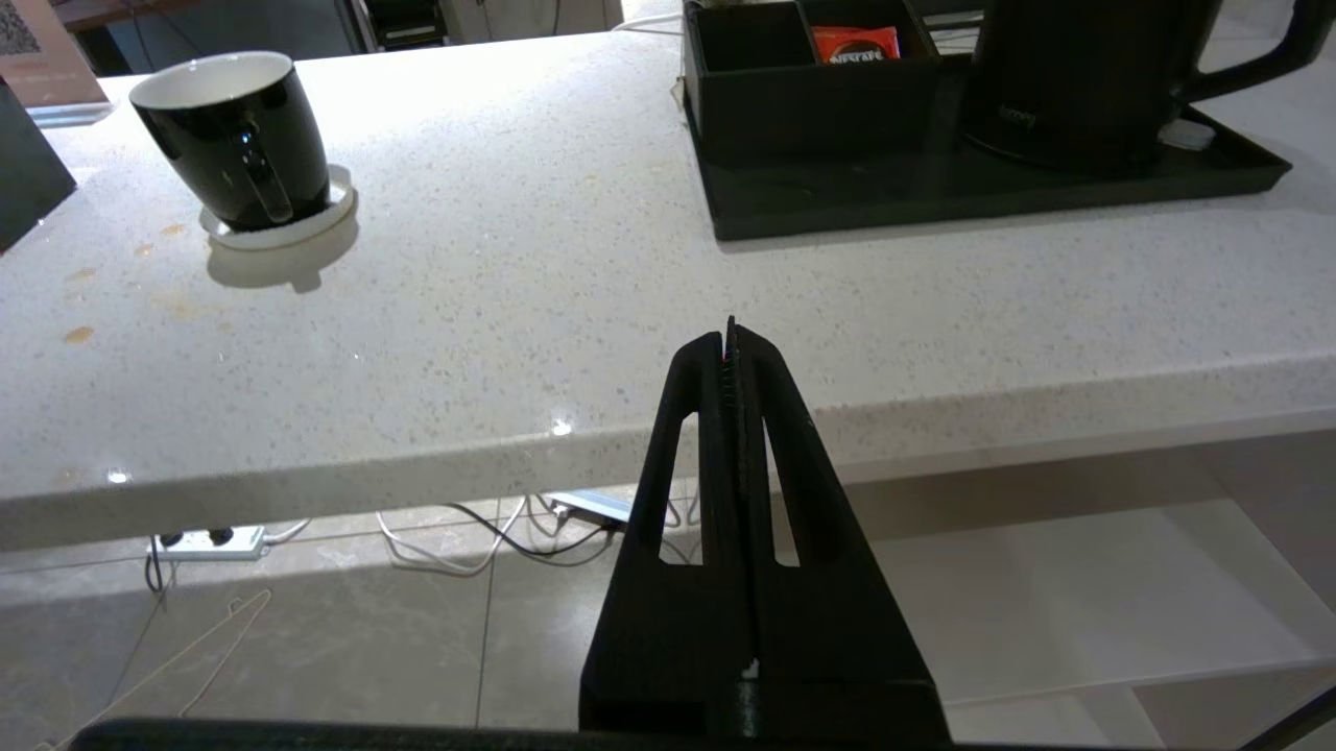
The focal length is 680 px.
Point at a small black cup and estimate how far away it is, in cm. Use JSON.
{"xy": [220, 105], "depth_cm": 35.8}
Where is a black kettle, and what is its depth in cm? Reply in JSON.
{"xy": [1088, 76], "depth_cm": 39.0}
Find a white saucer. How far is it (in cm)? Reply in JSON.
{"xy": [285, 236], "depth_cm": 40.1}
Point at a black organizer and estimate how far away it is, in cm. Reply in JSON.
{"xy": [832, 149], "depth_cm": 43.5}
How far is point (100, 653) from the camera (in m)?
1.19
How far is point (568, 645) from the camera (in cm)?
111.3
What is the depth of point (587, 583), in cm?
119.6
